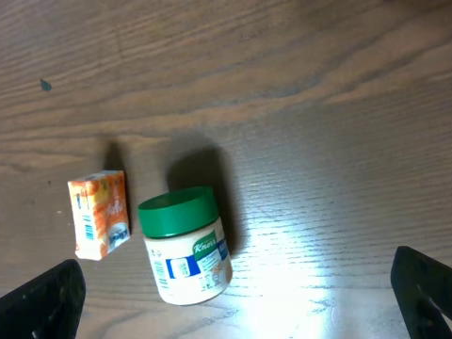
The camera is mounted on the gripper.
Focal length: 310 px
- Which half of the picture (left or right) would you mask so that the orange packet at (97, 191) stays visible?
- right
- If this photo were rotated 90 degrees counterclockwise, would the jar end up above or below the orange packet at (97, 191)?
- above
